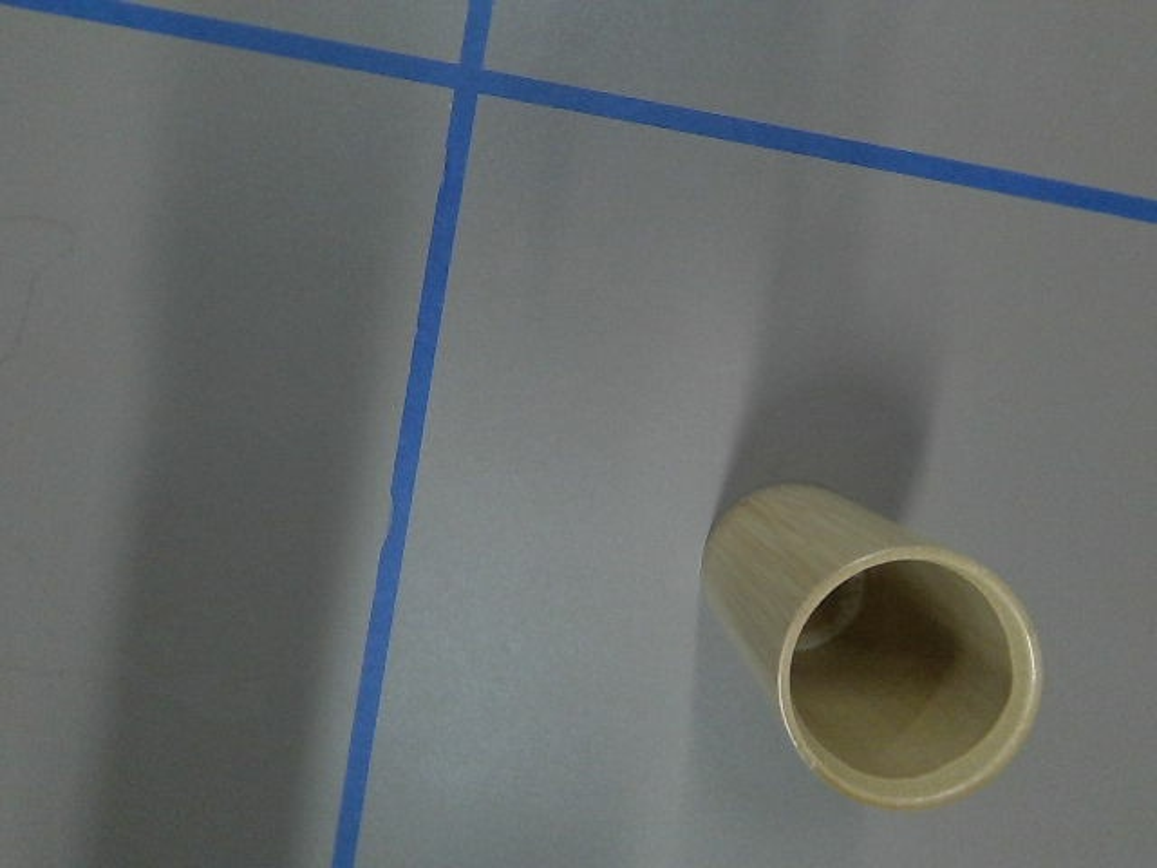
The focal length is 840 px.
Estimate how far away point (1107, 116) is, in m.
0.368
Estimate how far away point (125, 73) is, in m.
0.347
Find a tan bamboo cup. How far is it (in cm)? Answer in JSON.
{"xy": [897, 655], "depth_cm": 33.3}
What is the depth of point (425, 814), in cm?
38.2
